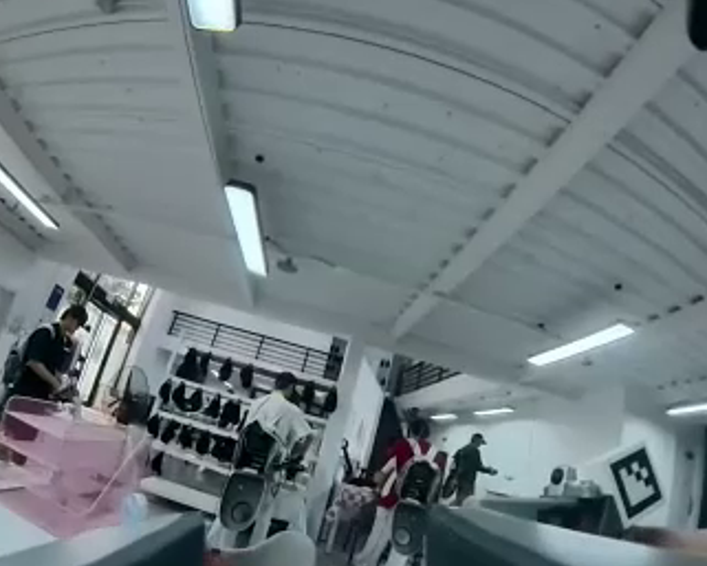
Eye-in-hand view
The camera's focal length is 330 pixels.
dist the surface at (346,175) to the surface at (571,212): 1.5 meters.
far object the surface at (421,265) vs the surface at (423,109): The surface at (421,265).
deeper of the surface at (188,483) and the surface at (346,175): The surface at (188,483).
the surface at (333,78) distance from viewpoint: 1.7 meters.
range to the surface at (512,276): 2.9 meters.
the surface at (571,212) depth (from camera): 2.1 meters.
